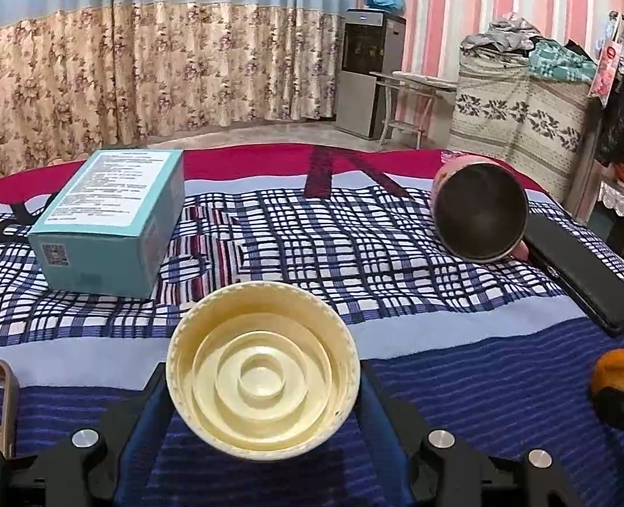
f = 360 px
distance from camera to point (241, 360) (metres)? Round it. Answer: Point (241, 360) appears at a camera distance of 0.11 metres.
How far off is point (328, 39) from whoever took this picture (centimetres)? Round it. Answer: Along the camera's viewing axis, point (328, 39) is 250 centimetres out.
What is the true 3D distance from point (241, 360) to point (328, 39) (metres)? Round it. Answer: The distance from point (241, 360) to point (328, 39) is 2.96 metres.
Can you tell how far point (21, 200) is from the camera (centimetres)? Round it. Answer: The estimated depth of point (21, 200) from the camera is 24 centimetres.
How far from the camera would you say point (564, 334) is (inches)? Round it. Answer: Relative to the camera, point (564, 334) sits at a depth of 8 inches.
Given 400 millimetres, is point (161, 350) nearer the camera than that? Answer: Yes
